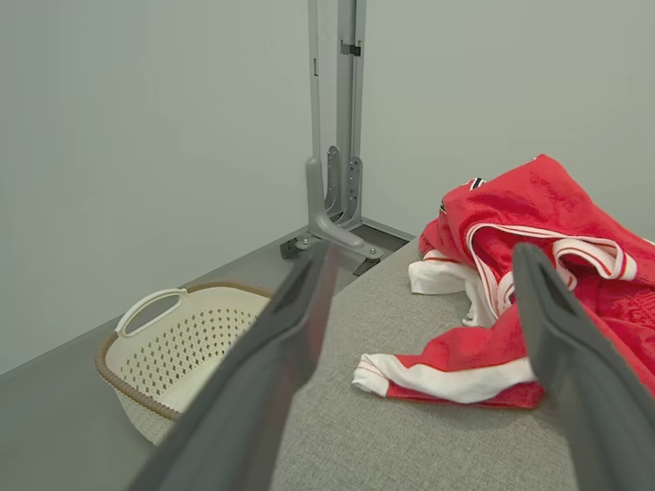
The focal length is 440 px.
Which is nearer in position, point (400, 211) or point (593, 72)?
point (593, 72)

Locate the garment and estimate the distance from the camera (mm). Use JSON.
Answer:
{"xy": [599, 302], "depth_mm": 275}

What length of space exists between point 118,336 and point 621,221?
2.733 feet

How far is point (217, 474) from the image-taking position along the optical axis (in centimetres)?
6.3

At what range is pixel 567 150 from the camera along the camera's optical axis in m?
0.737

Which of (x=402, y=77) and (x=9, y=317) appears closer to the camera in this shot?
(x=9, y=317)

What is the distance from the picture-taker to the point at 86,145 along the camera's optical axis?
2.321ft

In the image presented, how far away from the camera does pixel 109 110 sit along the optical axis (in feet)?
2.330

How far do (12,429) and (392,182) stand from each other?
79.9cm

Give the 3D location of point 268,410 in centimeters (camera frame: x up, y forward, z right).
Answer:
(-2.6, 7.3, -0.9)

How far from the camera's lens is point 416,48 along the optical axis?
34.29 inches

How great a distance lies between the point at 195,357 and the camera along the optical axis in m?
0.772

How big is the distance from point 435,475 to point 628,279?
0.567 ft

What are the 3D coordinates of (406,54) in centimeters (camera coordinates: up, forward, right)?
(40.1, 89.0, 16.4)

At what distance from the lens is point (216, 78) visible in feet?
2.626

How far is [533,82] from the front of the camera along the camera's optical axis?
29.01 inches

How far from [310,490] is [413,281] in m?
0.188

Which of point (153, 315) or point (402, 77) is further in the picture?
point (402, 77)
